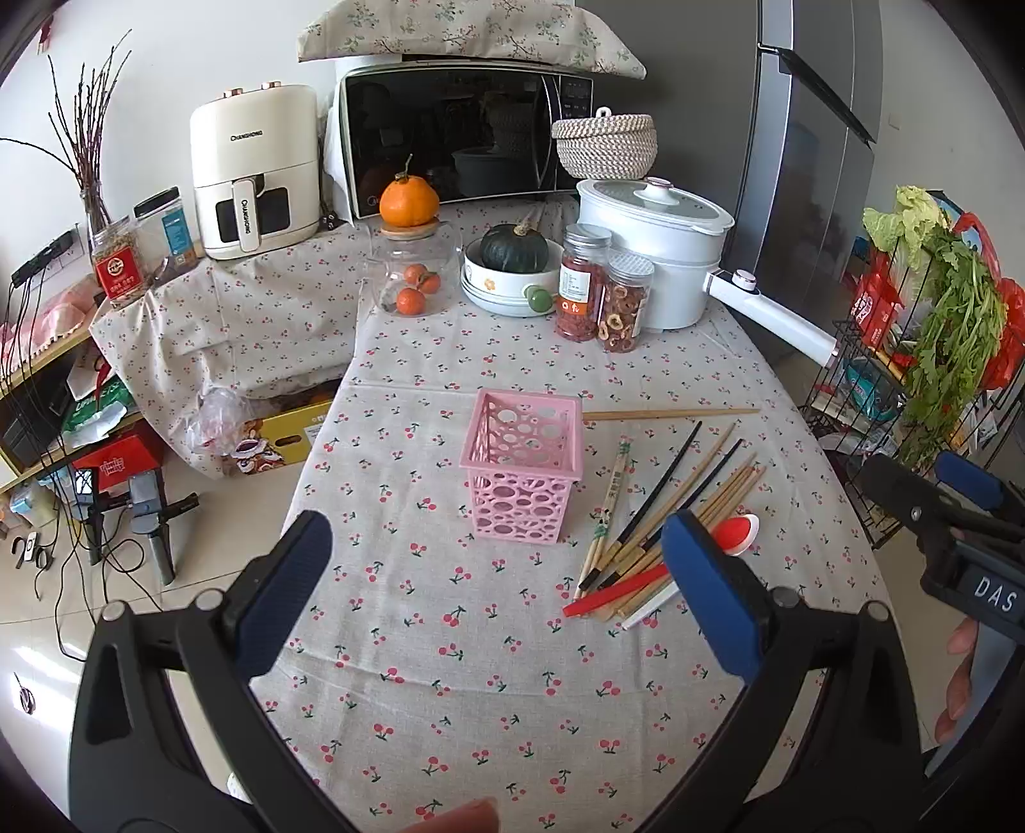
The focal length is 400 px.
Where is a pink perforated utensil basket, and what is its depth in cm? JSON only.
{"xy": [532, 490], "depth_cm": 25.5}
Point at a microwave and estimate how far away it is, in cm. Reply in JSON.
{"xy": [471, 122], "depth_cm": 52.4}
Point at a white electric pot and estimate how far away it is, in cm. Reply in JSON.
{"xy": [671, 227], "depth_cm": 40.5}
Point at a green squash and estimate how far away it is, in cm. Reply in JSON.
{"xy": [517, 250], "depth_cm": 50.7}
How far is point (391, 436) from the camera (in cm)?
38.7
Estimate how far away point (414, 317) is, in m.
0.544
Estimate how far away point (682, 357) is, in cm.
49.1
